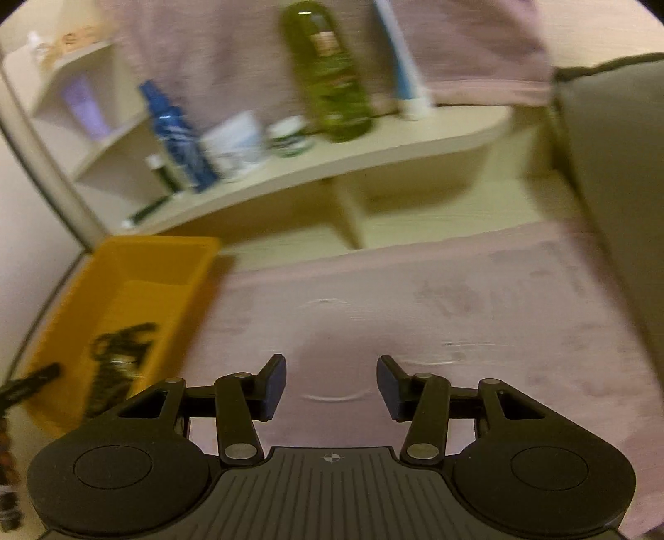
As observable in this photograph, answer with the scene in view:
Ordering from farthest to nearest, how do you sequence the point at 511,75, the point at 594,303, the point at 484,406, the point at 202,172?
the point at 202,172 → the point at 511,75 → the point at 594,303 → the point at 484,406

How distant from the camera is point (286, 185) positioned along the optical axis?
264 millimetres

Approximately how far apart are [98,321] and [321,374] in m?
0.334

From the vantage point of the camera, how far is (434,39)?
19.9 cm

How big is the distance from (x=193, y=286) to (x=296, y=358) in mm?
130

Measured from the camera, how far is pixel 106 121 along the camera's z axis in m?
0.285

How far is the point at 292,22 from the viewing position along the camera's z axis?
7.35 inches

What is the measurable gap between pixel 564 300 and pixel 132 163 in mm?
551

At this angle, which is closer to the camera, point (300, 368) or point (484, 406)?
point (484, 406)

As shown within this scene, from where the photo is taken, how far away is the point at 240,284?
34.4 centimetres

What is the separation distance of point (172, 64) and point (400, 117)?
0.859ft

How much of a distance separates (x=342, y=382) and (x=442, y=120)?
0.733ft

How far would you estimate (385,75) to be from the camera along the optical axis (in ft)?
0.775

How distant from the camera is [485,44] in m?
0.187

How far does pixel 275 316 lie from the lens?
28.5 centimetres

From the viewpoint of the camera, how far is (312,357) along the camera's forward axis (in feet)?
0.774

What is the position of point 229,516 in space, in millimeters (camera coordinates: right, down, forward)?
(-16, 37, 38)

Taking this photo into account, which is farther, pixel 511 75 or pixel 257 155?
pixel 257 155

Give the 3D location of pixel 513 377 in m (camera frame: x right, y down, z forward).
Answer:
(0.112, 0.056, 0.163)

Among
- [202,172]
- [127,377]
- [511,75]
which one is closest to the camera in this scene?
[511,75]

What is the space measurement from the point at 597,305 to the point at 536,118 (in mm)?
204

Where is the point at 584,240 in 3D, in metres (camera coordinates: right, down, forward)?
(0.219, -0.040, 0.200)

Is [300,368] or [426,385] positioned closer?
[426,385]
